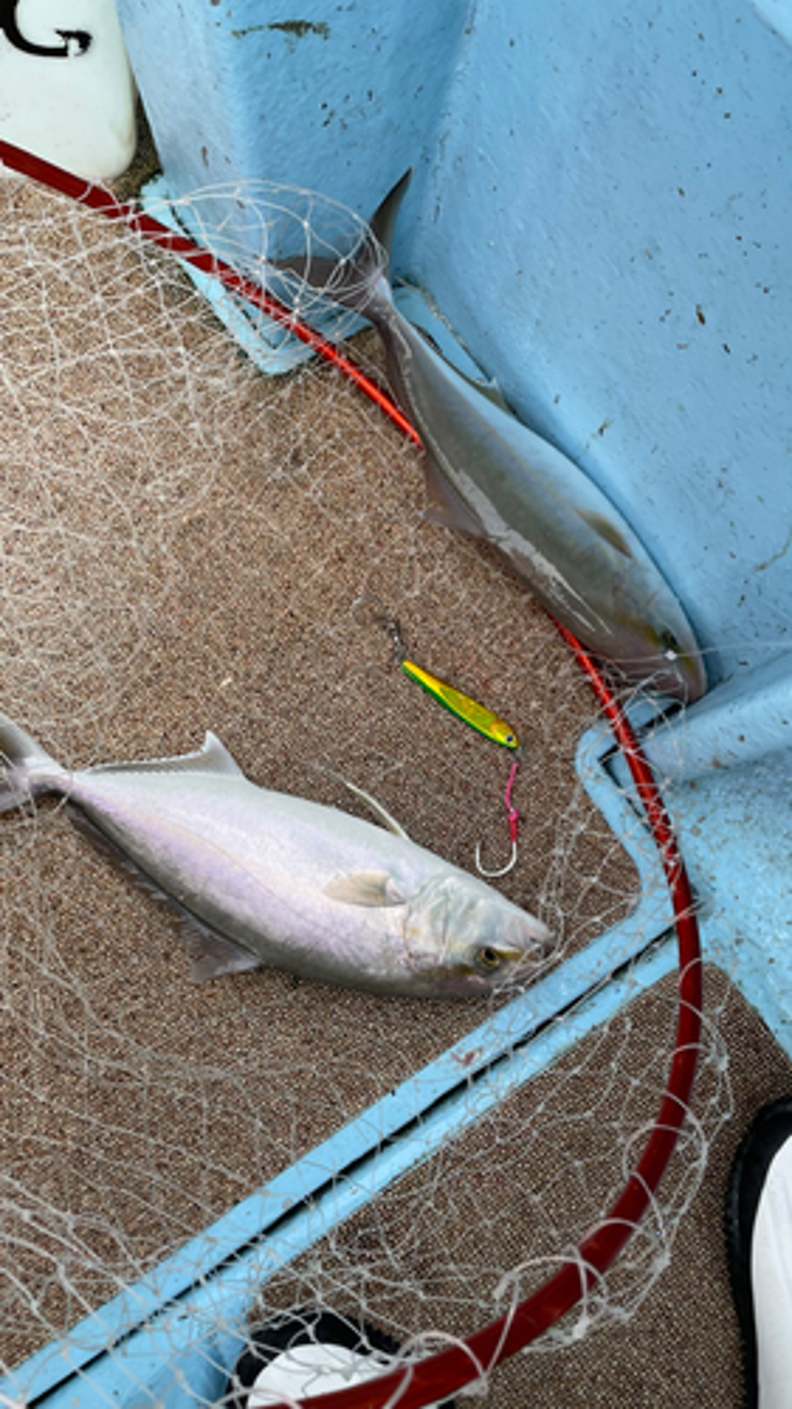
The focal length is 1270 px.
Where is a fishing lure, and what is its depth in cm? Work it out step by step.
Pixel: (460, 711)
Edge pixels: (373, 596), (514, 863)
Span in the image = sqrt((514 - 373)**2 + (863 - 596)**2) = 302 px
True span ~ 20.1 cm
Depth = focal length * true span / span in the image = 1270 * 20.1 / 302 = 84.5 cm
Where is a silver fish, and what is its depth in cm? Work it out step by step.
Pixel: (517, 488)
Edge pixels: (314, 257), (691, 697)
Span in the image = sqrt((691 - 314)**2 + (697 - 257)**2) = 579 px
True span ~ 36.9 cm
Depth = focal length * true span / span in the image = 1270 * 36.9 / 579 = 80.9 cm
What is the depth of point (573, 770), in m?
0.85
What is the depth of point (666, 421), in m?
0.75
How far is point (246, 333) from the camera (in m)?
0.87
